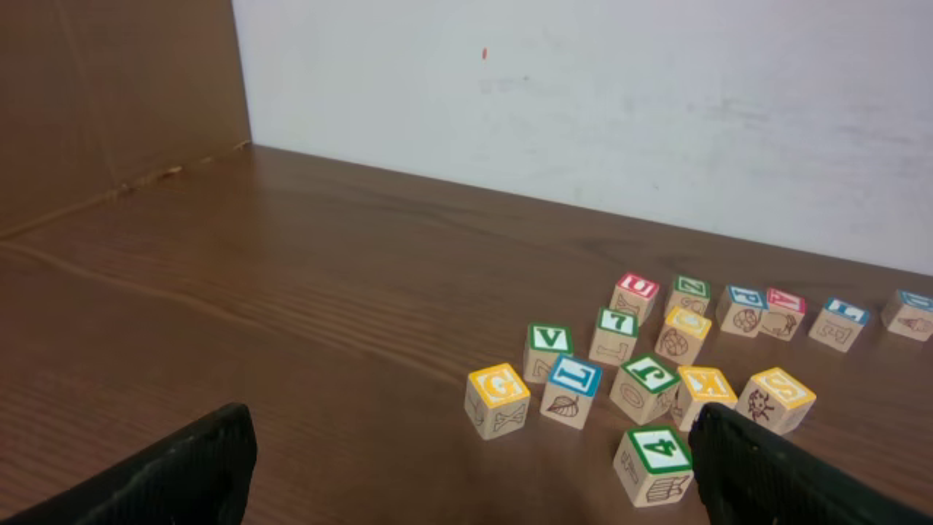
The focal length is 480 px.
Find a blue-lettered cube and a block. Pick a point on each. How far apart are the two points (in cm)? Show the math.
Blue-lettered cube: at (575, 376), depth ≈ 30.4 cm
Block: at (497, 401), depth ≈ 28.2 cm
Gap across the image ≈ 5.2 cm
Depth gap = 30.4 − 28.2 = 2.2 cm
Straight-line distance = √(gap across the image² + depth gap²) = √(5.2² + 2.2²) = 5.6 cm
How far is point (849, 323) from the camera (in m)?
0.388
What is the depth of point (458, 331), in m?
0.381
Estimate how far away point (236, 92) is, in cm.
67.5
